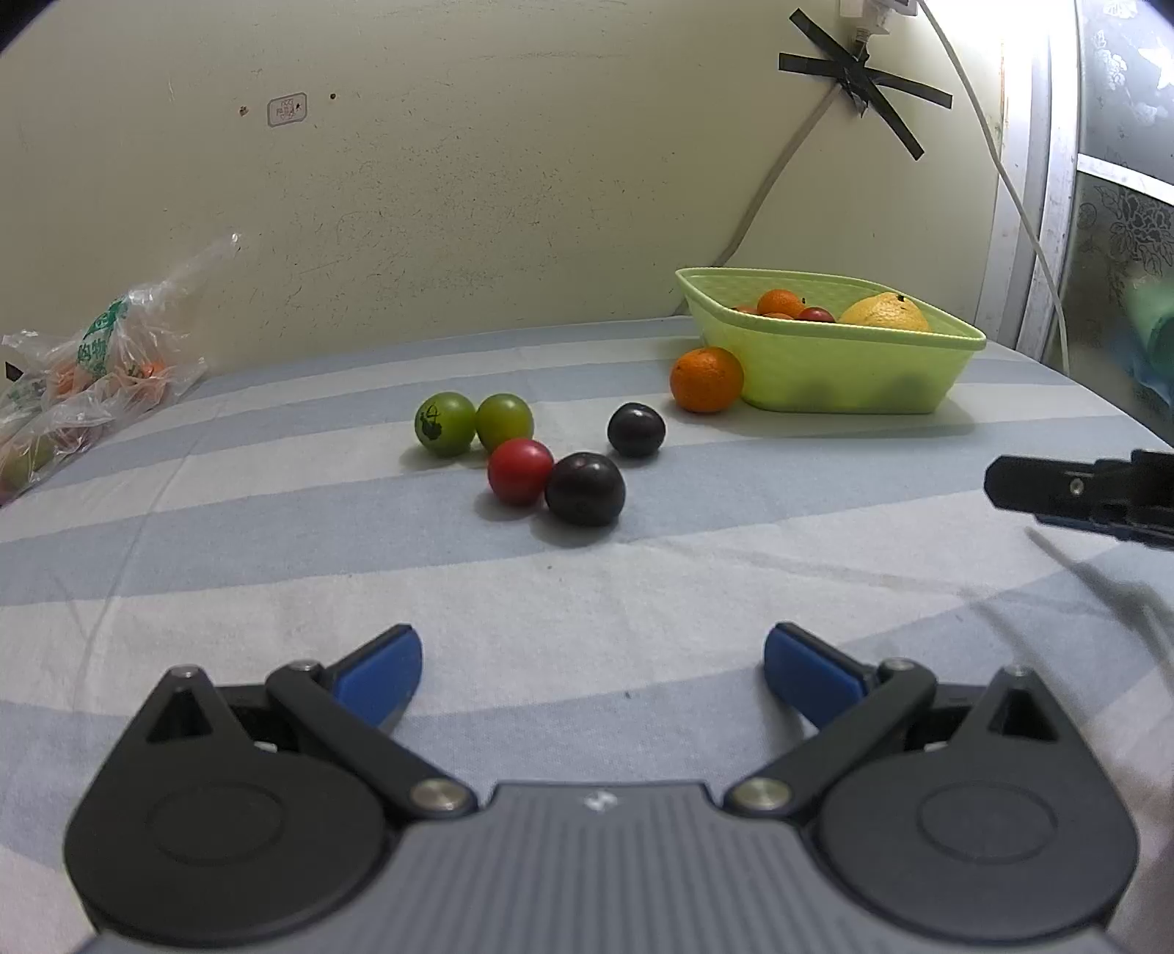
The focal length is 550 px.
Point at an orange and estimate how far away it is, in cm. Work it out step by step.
Location: (705, 379)
Edges: (669, 380), (743, 380)
Size in pixels = 743 − 669 = 74 px
Actual size ≈ 3.9 cm
Depth = focal length × actual size / size in pixels = 550 × 3.9 / 74 = 29.0 cm
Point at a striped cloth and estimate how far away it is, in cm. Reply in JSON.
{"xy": [293, 571], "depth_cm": 18.1}
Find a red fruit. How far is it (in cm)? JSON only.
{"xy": [518, 471], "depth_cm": 20.1}
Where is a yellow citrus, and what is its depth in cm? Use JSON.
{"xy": [883, 313], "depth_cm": 26.4}
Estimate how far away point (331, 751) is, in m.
0.065
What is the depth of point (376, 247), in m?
0.381
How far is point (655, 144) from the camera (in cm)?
38.6
